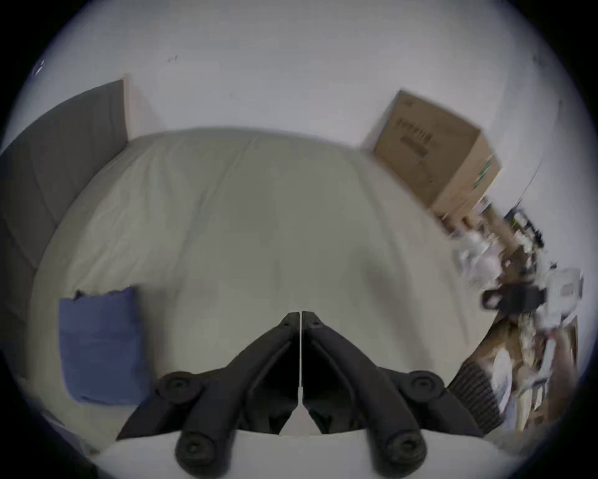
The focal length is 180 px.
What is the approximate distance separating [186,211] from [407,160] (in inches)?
39.28

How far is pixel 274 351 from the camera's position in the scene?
0.224 ft

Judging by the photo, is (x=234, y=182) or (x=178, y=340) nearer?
(x=178, y=340)

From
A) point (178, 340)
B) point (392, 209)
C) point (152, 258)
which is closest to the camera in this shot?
point (178, 340)

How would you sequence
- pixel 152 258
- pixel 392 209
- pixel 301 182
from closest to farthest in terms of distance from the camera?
1. pixel 152 258
2. pixel 301 182
3. pixel 392 209

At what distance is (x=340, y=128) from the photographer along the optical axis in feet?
2.999

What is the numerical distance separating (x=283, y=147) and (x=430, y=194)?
720mm

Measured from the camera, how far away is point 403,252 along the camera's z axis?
47.1 centimetres

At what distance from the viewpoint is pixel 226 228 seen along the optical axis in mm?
348

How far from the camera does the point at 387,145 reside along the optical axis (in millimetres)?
882

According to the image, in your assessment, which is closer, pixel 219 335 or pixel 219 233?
pixel 219 335

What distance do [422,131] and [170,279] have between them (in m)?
1.118

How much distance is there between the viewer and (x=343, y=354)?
63mm

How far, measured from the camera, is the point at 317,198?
51.0cm

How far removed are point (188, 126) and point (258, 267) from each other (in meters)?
0.871

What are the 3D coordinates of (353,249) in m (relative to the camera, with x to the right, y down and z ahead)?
(0.130, 0.021, 0.414)

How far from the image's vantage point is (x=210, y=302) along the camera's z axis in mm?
246

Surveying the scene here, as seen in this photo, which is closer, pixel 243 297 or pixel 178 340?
pixel 178 340

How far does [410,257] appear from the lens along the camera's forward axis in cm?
46.7

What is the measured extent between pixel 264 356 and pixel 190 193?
44.7 cm

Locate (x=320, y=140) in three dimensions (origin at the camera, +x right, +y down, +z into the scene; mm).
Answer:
(130, -599, 948)

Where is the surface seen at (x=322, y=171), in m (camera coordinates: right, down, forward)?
(0.090, -0.269, 0.651)

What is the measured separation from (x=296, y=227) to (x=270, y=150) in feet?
1.432
